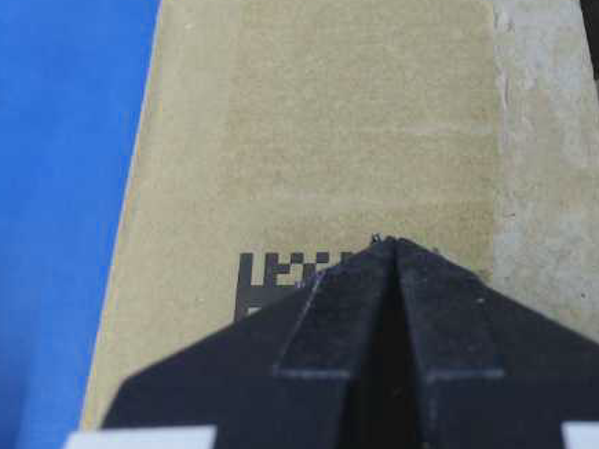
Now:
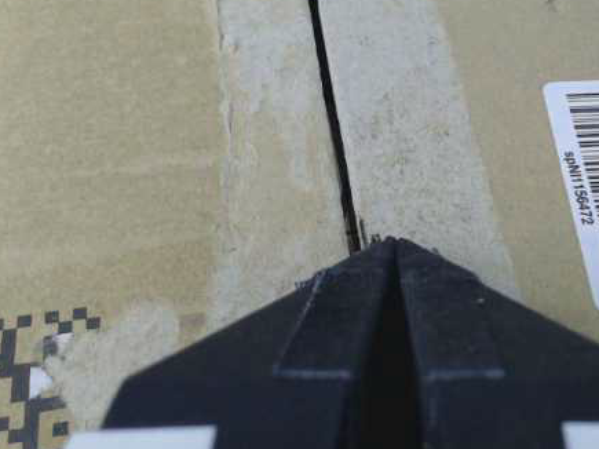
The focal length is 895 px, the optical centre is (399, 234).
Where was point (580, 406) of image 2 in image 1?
on the gripper
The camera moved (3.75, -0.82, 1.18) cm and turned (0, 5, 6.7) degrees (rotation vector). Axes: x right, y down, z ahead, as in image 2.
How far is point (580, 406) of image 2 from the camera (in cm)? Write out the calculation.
Same point in image 1: it moves with the camera, so can't triangulate
Depth ≈ 8.3 cm
